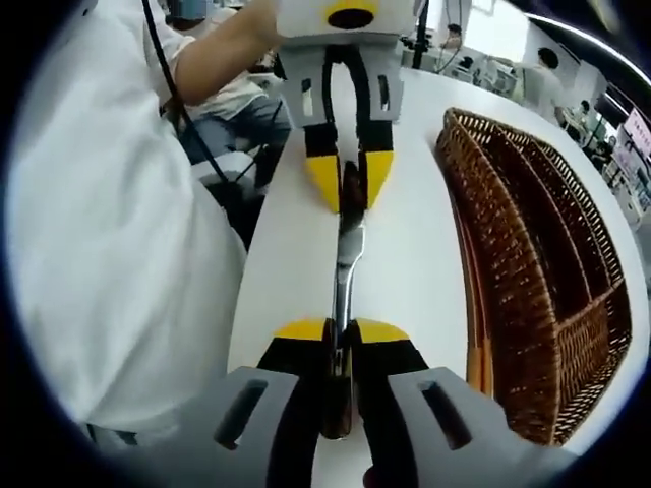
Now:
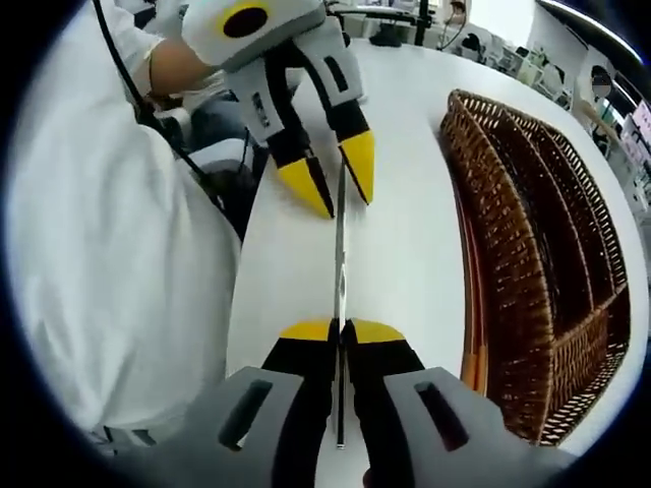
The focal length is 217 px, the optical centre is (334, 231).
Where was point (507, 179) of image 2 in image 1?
[498, 182]
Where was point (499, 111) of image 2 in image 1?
[492, 127]
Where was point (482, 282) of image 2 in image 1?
[481, 280]
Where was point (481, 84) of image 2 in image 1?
[475, 103]
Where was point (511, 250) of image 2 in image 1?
[505, 247]
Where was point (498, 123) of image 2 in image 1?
[491, 138]
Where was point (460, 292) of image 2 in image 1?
[460, 290]
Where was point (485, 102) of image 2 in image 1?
[478, 118]
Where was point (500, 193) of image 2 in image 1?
[493, 198]
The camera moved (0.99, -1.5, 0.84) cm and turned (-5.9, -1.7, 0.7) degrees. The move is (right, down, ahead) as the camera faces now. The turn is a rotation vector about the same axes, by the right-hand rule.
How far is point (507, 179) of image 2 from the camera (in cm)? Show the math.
In image 1: (498, 182)
Lens distortion: too large to triangulate
Depth by eye ≈ 11.1 cm
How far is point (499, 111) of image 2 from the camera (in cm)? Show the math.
In image 1: (492, 127)
Lens distortion: too large to triangulate
Depth by eye ≈ 17.4 cm
